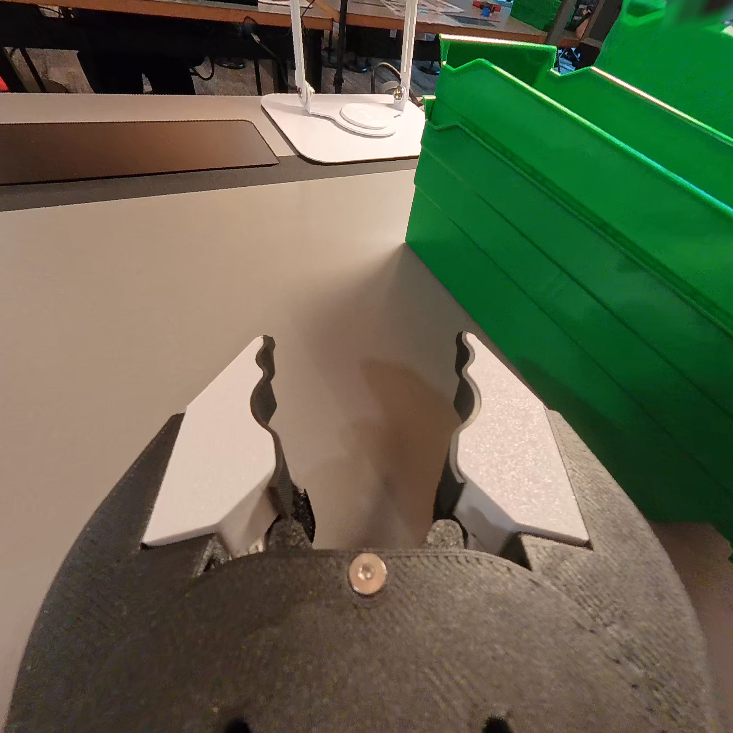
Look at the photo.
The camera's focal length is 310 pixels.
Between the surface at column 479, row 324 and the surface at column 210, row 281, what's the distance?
Around 0.198 metres.

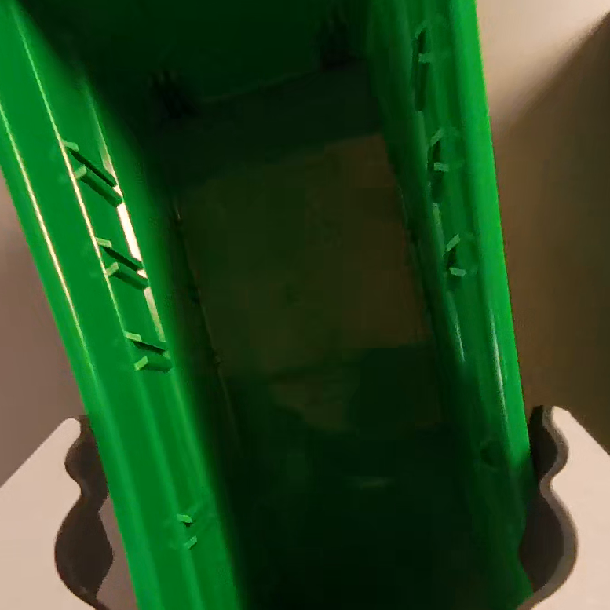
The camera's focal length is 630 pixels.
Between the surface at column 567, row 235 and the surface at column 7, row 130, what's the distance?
Around 0.188 metres.

